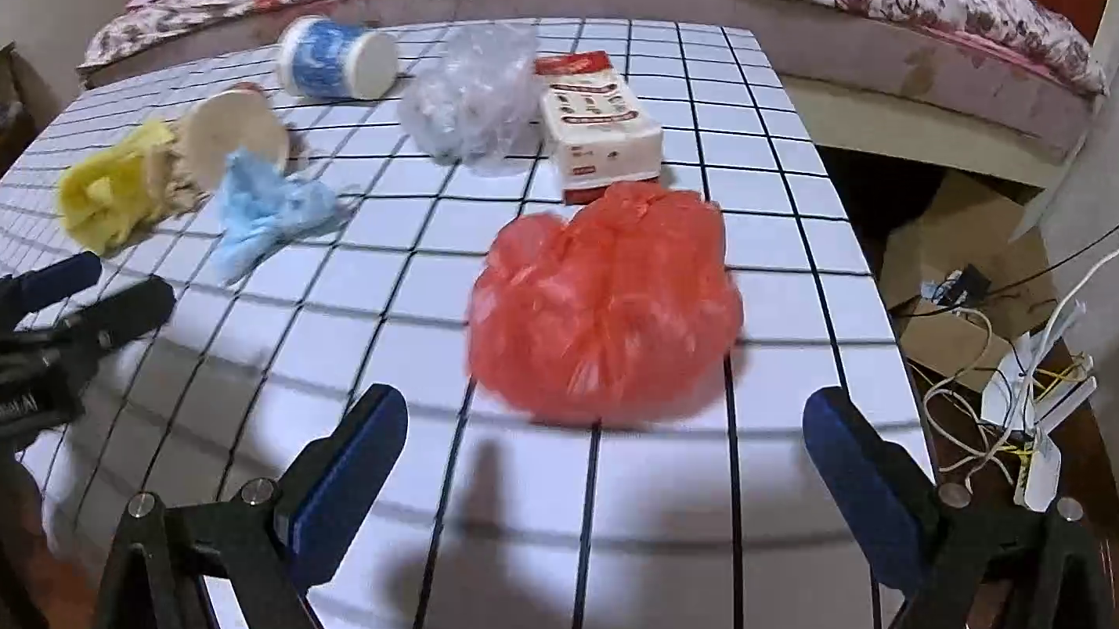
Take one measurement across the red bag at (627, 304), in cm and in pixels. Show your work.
True size ≈ 8.5 cm
Edges: (468, 304), (742, 304)
Apparent size = 742 − 468 = 274 px
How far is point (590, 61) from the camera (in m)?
0.278
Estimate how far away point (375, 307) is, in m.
0.186
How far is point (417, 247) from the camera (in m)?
0.211
